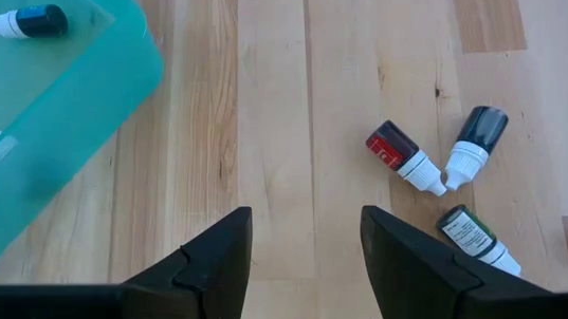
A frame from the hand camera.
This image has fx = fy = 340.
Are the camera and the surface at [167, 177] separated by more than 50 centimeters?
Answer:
No
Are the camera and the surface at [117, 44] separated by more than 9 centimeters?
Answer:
Yes
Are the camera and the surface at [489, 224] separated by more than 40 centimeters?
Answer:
No
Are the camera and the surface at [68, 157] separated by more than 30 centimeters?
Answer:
No
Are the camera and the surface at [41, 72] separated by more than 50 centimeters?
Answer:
No
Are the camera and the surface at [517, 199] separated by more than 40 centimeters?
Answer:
No
